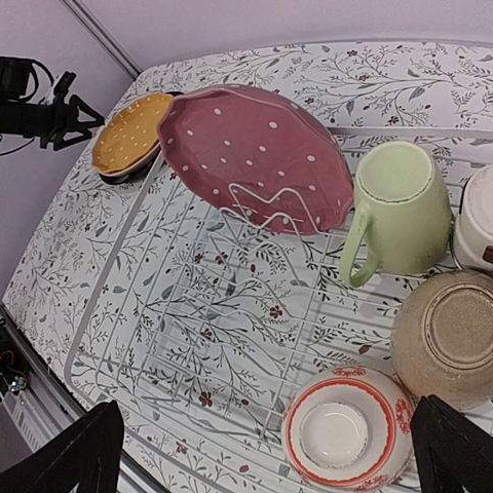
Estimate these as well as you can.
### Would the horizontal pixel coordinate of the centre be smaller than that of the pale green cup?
yes

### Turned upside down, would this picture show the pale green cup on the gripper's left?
yes

